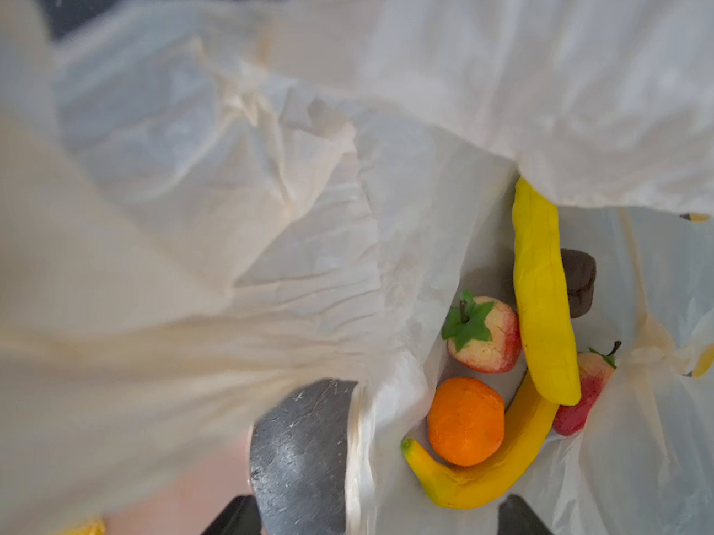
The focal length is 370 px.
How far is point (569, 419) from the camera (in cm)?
30.2
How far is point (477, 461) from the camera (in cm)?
26.4
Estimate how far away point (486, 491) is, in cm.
27.2
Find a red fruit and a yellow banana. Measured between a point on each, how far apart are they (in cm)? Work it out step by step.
Red fruit: pixel (594, 364), depth ≈ 31.5 cm
Yellow banana: pixel (462, 488), depth ≈ 26.8 cm
Gap across the image ≈ 14.6 cm
Depth gap = 31.5 - 26.8 = 4.7 cm
Straight-line distance = sqrt(gap across the image^2 + depth gap^2) = sqrt(14.6^2 + 4.7^2) = 15.3 cm
